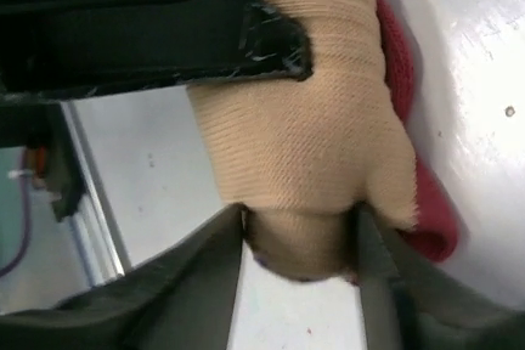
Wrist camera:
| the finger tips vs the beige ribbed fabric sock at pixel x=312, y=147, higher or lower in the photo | lower |
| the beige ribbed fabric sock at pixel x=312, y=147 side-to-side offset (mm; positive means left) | -4 |
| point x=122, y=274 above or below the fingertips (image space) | below |
